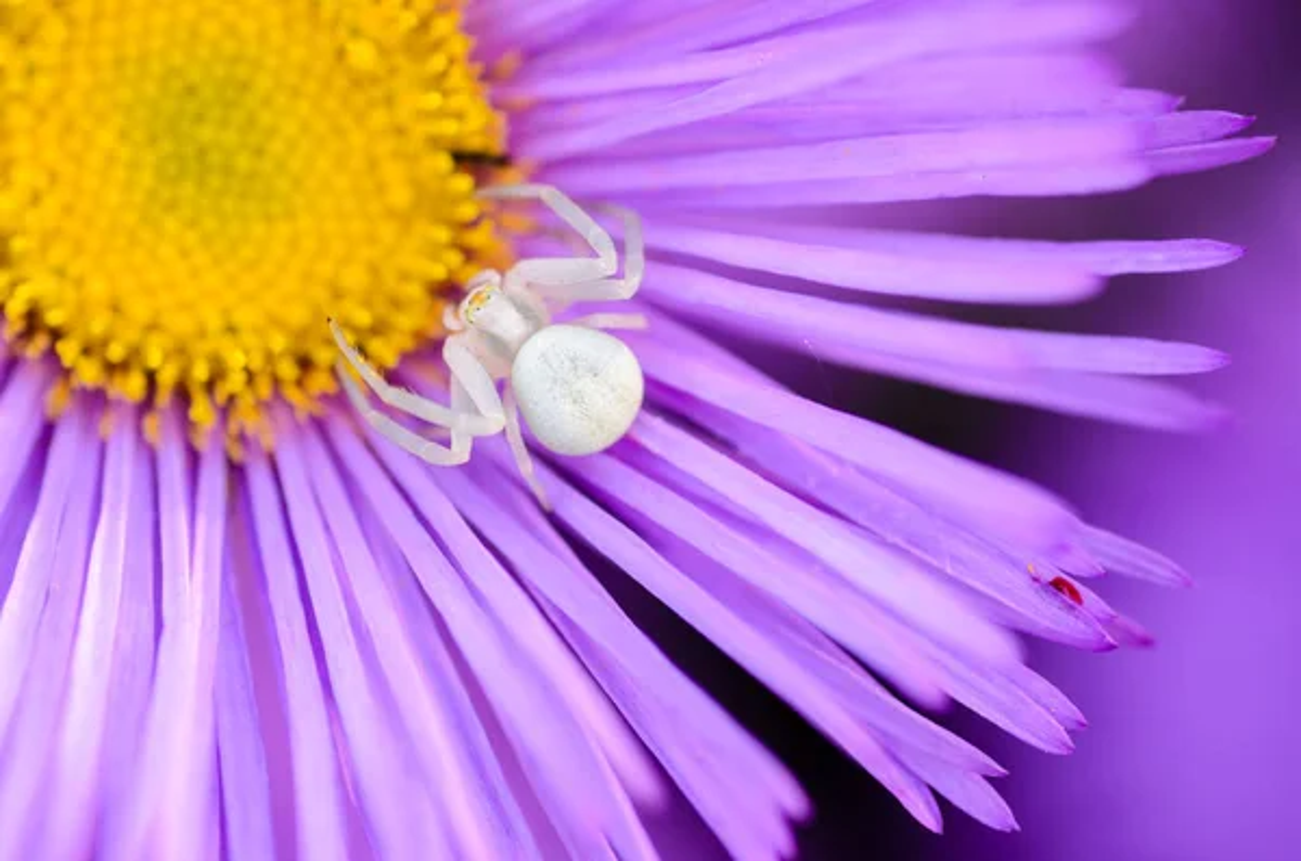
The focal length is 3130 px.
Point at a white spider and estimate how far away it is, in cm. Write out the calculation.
Location: (527, 352)
Endpoints: (406, 450), (645, 259)
Span in the image = sqrt((645 - 406)^2 + (450 - 259)^2) = 306 px
Physical span ≈ 1.2 cm
Distance = focal length * physical span / span in the image = 3130 * 1.2 / 306 = 12.3 cm
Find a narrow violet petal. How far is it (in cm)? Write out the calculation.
Location: (864, 159)
Endpoints: (551, 181), (1137, 137)
Span in the image = sqrt((1137 - 551)^2 + (181 - 137)^2) = 588 px
Physical span ≈ 2.2 cm
Distance = focal length * physical span / span in the image = 3130 * 2.2 / 588 = 11.7 cm
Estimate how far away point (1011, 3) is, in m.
0.12
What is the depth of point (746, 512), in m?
0.12
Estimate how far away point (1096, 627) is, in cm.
11.4
